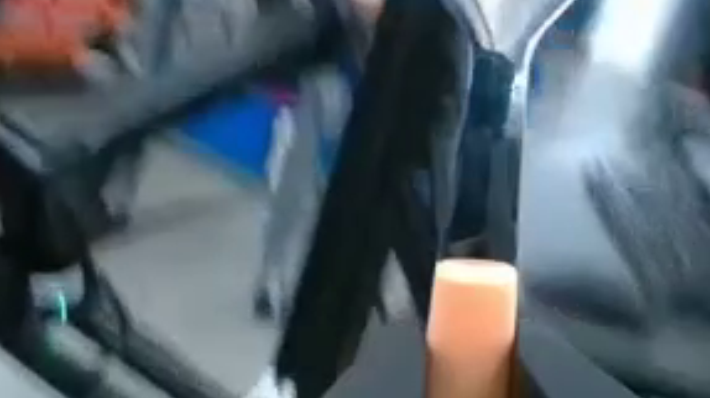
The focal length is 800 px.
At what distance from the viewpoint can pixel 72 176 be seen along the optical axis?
504mm

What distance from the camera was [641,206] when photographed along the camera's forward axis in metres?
0.975

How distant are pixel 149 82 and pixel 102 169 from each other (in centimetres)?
7.6

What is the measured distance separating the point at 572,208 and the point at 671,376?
1.061 feet

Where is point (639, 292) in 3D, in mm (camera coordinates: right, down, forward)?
(258, 85, 716)

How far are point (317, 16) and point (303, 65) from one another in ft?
0.130

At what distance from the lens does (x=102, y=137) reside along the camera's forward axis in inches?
20.41

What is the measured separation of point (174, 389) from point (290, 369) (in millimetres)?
156

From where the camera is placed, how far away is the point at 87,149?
0.511m

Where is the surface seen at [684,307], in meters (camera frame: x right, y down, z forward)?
(0.309, 0.102, 0.738)

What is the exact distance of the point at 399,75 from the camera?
34.6cm

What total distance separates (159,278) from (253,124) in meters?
0.477

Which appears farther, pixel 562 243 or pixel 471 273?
pixel 562 243

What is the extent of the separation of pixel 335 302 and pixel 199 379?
196mm

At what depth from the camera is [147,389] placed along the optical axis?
0.527m

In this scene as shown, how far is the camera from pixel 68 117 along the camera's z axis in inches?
20.37

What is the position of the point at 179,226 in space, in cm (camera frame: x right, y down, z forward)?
(-51.2, 8.2, 236.9)

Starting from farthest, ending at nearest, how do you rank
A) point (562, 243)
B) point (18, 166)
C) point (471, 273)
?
point (562, 243) → point (18, 166) → point (471, 273)

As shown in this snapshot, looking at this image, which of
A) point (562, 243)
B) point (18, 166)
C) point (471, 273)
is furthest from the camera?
point (562, 243)

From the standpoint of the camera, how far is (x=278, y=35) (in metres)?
0.614

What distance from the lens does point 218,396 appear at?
0.529 m

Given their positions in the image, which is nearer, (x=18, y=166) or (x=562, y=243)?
(x=18, y=166)
